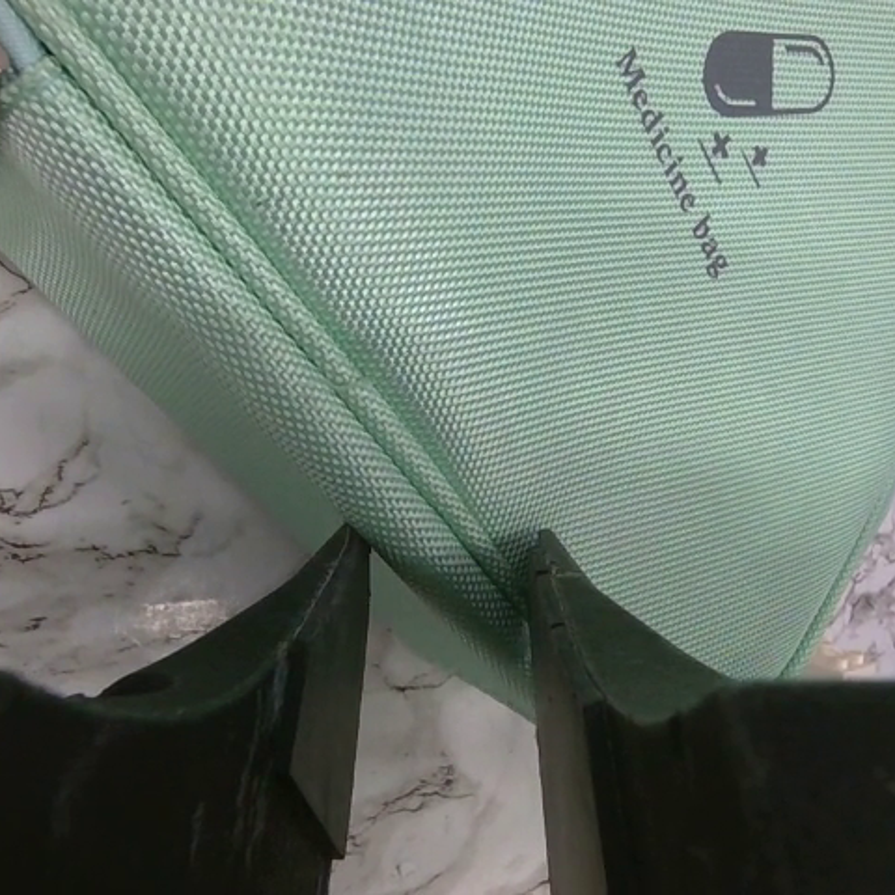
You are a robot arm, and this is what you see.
Q: The capsule logo at column 757, row 75 on the left side of the tool?
A: No
Q: Distance of the capsule logo at column 757, row 75 from the lens (m)? Just the number.
A: 0.159
